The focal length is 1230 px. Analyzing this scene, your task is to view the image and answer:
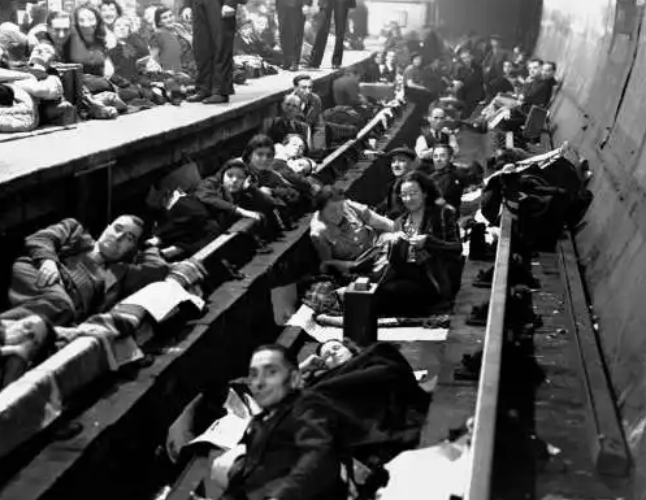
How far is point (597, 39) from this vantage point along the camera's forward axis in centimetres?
1693

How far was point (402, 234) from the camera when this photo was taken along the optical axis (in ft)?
32.3

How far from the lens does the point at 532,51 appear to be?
30548 mm

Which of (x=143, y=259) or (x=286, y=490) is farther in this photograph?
(x=143, y=259)

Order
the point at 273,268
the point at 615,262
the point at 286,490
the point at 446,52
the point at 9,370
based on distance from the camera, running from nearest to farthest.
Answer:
the point at 286,490, the point at 9,370, the point at 615,262, the point at 273,268, the point at 446,52

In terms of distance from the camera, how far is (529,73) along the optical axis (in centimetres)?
2204

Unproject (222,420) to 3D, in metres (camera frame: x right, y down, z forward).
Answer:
(-0.60, 1.02, 7.35)

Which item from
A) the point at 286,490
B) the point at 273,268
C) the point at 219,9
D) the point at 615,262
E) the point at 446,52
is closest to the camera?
the point at 286,490

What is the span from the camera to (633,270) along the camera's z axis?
739 centimetres

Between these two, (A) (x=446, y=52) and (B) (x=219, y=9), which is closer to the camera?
(B) (x=219, y=9)

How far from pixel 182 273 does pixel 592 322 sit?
3026 millimetres

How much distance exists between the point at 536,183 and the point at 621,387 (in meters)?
4.58

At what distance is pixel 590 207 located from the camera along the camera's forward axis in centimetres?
1040

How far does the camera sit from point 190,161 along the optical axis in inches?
470

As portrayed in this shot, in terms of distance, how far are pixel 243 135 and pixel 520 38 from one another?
59.0ft

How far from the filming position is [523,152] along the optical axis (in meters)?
13.6

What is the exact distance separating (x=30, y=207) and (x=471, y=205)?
18.8 feet

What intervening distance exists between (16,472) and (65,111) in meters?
6.24

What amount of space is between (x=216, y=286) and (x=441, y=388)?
3.68 metres

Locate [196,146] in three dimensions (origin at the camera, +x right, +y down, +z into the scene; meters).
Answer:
(-1.31, -1.08, 12.66)

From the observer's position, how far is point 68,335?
7174 mm

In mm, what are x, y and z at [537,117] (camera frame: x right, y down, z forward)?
(3047, -1886, 17517)

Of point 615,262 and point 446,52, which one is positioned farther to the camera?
point 446,52
